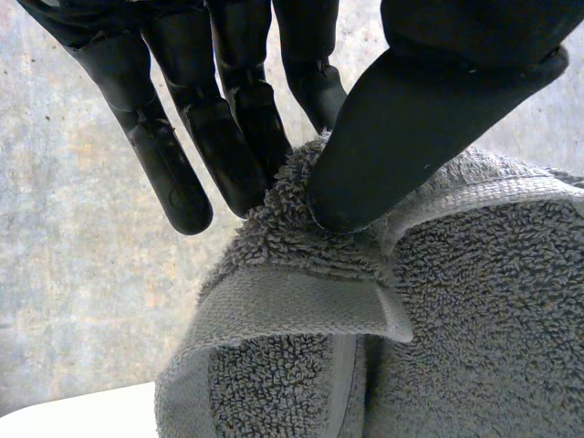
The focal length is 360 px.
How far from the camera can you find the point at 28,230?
58.3cm

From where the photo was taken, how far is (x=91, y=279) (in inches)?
23.90

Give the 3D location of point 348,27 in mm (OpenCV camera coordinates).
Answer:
(111, -392, 718)

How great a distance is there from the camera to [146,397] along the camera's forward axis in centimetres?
57.8

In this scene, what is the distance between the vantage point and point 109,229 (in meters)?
0.612

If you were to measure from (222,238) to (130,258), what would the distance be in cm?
16.2

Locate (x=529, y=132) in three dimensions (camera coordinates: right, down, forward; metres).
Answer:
(0.551, -0.208, 0.826)

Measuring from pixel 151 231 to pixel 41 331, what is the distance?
0.790 ft

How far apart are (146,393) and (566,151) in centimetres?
104.1

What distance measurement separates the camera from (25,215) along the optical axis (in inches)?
22.87

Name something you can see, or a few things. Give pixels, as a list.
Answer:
- towel [474,311]

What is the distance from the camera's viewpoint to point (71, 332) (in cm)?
60.1

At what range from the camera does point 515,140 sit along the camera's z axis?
2.678 feet

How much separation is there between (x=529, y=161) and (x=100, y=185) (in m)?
0.910

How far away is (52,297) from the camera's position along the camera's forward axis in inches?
23.34
